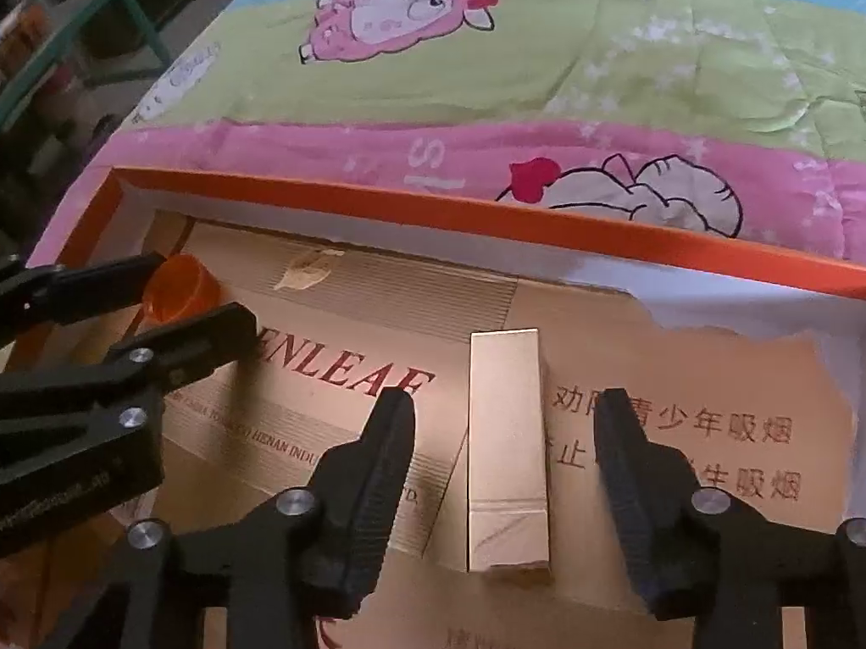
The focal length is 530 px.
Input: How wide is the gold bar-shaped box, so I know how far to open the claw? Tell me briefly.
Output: Approximately 1.8 cm.
